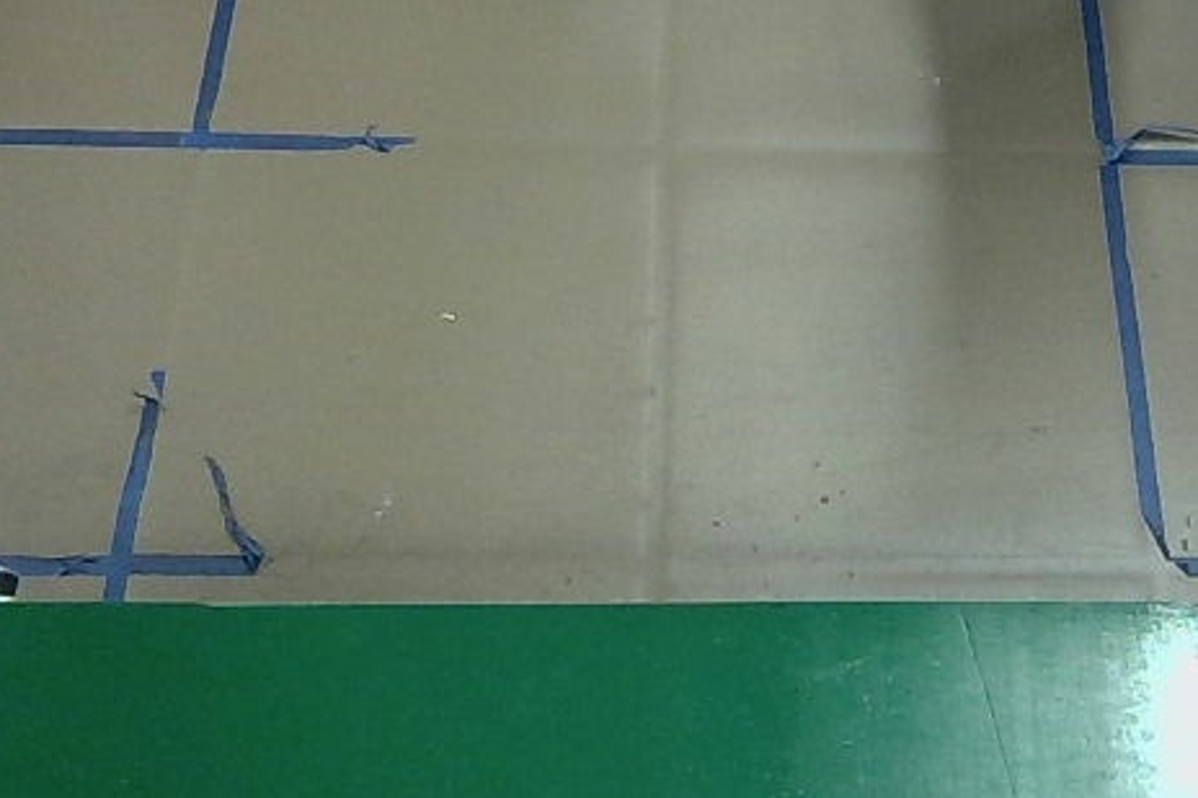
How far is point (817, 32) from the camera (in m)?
1.023
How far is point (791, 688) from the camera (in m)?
0.759
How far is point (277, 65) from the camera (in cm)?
99.0
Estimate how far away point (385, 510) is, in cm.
86.3
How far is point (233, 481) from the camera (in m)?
0.867
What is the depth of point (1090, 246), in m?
0.953
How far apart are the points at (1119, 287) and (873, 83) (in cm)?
17.9
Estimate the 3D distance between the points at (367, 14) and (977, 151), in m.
0.349
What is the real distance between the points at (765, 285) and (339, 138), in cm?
24.5
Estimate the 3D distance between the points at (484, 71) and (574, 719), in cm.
39.7
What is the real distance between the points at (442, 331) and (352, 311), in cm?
4.8
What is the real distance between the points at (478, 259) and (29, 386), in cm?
22.8
